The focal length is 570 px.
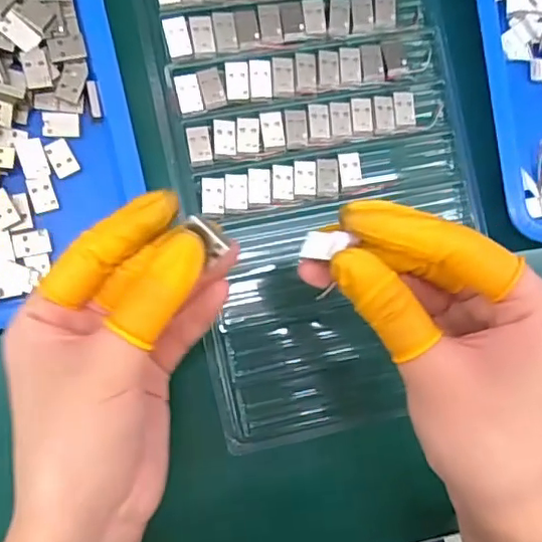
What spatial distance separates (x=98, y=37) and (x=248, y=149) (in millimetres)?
89

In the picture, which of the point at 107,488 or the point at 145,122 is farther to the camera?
the point at 145,122

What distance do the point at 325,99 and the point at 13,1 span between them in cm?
16.1

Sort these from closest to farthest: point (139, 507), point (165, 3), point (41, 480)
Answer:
point (41, 480) → point (139, 507) → point (165, 3)

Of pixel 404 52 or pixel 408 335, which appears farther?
pixel 404 52

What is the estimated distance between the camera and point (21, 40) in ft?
0.961

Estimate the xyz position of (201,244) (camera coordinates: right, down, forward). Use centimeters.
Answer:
(-2.4, -0.9, 20.3)

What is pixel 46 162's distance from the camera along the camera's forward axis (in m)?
0.295

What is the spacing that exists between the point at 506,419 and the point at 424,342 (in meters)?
0.040

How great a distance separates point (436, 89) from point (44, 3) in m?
0.209

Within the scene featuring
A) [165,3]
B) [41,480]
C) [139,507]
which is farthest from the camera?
[165,3]

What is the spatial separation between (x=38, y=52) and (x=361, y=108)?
0.546ft

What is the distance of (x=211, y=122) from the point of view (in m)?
0.308

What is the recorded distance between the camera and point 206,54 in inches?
12.29

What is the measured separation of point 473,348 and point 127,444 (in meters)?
0.129

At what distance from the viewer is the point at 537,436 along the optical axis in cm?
20.4

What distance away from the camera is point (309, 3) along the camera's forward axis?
32.0 cm

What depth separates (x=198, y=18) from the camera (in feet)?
1.020

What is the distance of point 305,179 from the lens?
309mm

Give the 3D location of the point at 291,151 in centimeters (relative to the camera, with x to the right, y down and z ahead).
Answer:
(1.1, -6.3, 31.2)

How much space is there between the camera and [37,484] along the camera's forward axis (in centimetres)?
19.2

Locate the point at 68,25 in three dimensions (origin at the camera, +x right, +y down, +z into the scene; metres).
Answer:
(-0.101, -0.122, 0.300)
